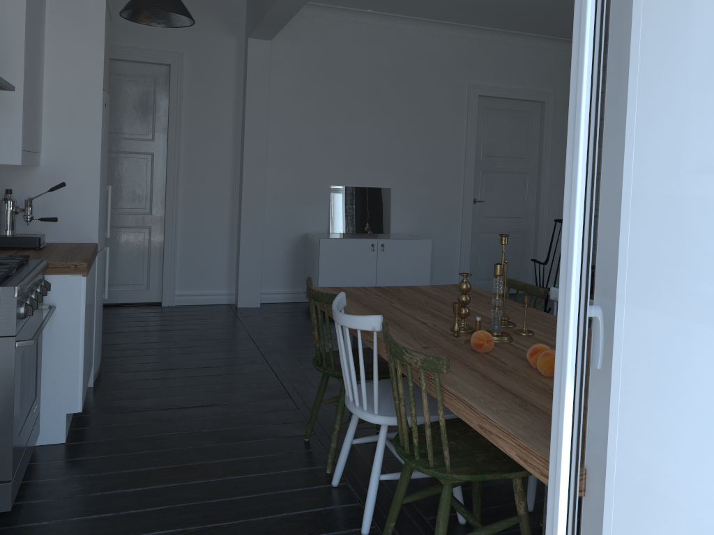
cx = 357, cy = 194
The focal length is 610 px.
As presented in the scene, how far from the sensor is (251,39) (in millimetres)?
5996

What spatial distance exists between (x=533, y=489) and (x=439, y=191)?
4619mm

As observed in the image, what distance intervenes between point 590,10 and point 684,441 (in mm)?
15497

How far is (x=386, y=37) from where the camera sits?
21.9 feet

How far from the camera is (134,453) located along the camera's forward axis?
114 inches

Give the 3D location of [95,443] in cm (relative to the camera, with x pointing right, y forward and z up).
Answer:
(-127, 298, -121)

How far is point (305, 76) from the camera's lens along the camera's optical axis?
21.0 ft

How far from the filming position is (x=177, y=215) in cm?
600

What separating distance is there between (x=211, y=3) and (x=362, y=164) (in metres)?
2.24

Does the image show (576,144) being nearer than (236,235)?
Yes

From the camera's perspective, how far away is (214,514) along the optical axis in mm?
2406

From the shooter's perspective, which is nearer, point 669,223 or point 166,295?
point 166,295

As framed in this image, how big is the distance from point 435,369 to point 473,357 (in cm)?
43

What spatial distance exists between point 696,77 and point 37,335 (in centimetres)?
1604

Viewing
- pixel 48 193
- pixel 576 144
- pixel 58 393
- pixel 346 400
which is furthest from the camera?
pixel 48 193

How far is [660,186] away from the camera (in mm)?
15027

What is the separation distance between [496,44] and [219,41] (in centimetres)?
318

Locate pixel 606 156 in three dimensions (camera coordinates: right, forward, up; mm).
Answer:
(6147, 15098, 935)

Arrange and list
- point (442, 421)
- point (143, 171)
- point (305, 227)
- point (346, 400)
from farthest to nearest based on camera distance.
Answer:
point (305, 227) → point (143, 171) → point (346, 400) → point (442, 421)

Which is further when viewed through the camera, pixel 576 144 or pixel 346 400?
pixel 346 400

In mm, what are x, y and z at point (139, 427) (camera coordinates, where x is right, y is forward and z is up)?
(-1129, 3180, -1208)

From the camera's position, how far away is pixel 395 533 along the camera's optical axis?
2.33 meters

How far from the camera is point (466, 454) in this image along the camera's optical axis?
204cm
